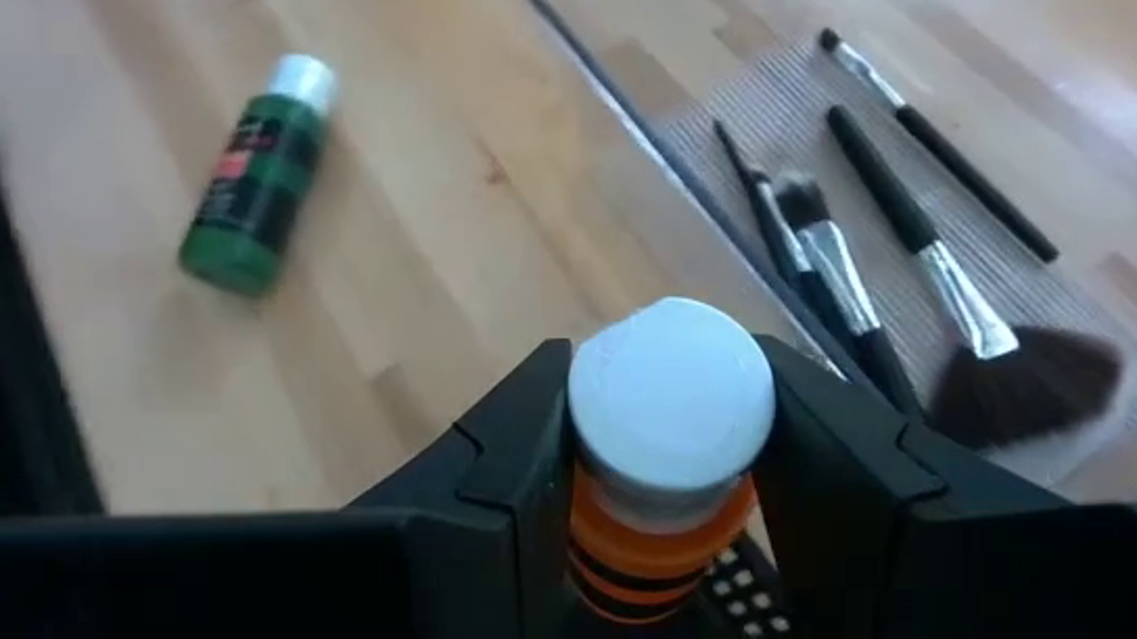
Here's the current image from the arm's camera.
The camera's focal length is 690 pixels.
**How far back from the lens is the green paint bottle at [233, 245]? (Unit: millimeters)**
That's 251 millimeters.

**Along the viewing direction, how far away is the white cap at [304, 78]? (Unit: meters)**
0.29 meters or so.

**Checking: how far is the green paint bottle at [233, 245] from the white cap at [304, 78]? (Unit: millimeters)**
About 80 millimeters, straight-line.

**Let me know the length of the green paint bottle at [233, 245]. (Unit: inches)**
Approximately 4 inches.

